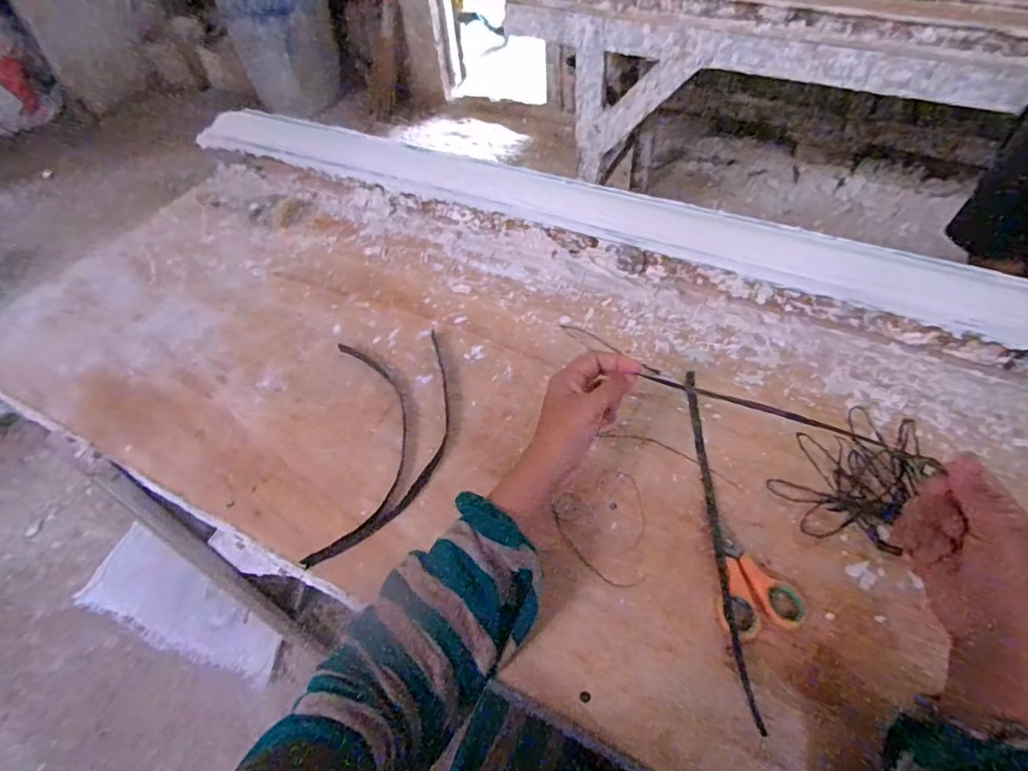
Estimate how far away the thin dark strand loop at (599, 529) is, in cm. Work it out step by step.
Edge pixels: (612, 470), (613, 587)
True span ~ 10.1 cm
Span in the image = sqrt((613 - 612)**2 + (587 - 470)**2) = 117 px
Focal length ~ 550 px
Depth = focal length * true span / span in the image = 550 * 10.1 / 117 = 47.5 cm
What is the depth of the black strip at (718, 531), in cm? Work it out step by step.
Edge pixels: (686, 373), (760, 735)
True span ~ 32.1 cm
Span in the image = sqrt((760 - 686)**2 + (735 - 373)**2) = 369 px
Depth = focal length * true span / span in the image = 550 * 32.1 / 369 = 47.8 cm
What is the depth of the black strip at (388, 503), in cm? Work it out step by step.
Edge pixels: (349, 345), (307, 569)
True span ~ 22.5 cm
Span in the image = sqrt((349 - 307)**2 + (569 - 345)**2) = 228 px
Depth = focal length * true span / span in the image = 550 * 22.5 / 228 = 54.3 cm
